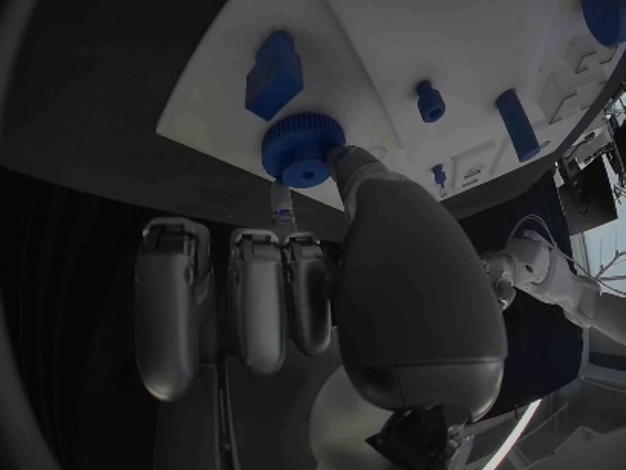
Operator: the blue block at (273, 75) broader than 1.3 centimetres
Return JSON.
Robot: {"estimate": true}
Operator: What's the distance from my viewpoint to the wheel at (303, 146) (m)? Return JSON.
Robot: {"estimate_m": 0.122}
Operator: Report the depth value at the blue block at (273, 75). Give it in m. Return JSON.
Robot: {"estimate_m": 0.064}
